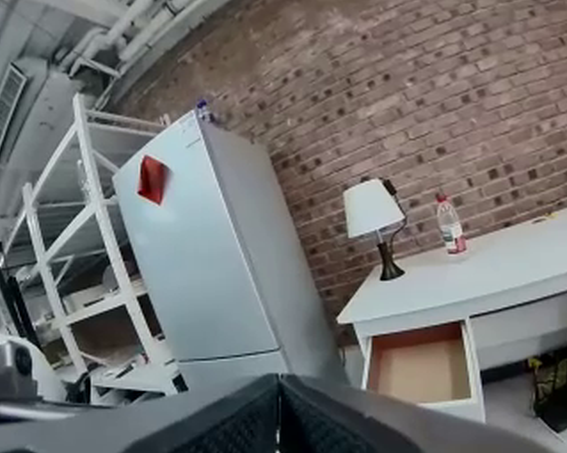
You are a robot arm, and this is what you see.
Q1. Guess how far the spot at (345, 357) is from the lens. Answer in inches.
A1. About 52.8 inches.

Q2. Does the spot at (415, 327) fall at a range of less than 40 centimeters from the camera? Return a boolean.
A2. False

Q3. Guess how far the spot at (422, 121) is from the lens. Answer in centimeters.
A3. About 112.4 centimeters.

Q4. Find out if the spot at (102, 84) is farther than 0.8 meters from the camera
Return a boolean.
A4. True

